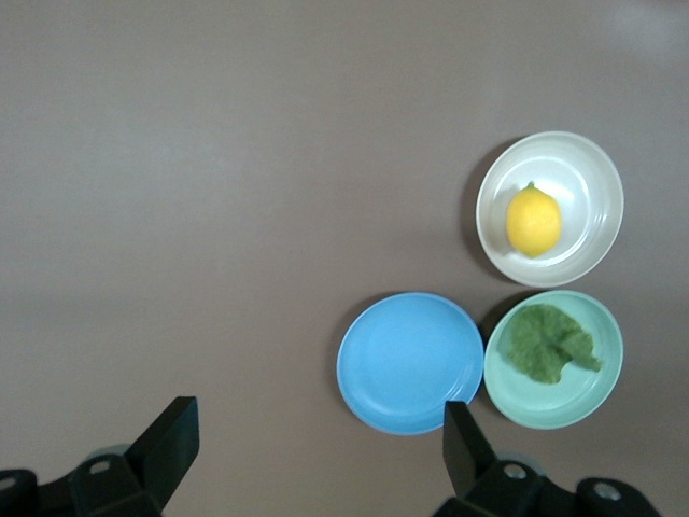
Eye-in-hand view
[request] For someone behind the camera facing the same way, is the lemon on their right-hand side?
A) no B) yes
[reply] B) yes
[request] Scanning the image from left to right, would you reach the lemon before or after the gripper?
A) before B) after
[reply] B) after
